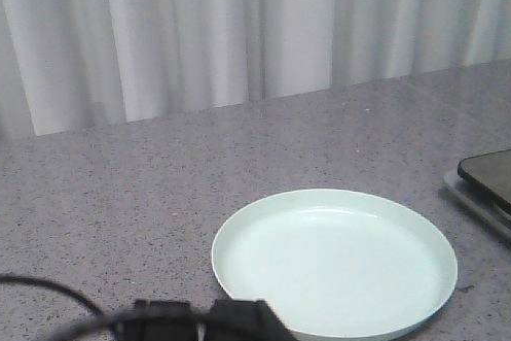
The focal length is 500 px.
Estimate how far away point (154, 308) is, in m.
0.099
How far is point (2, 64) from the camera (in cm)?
66.8
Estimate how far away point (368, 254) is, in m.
0.413
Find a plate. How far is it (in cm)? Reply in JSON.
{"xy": [353, 269], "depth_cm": 40.1}
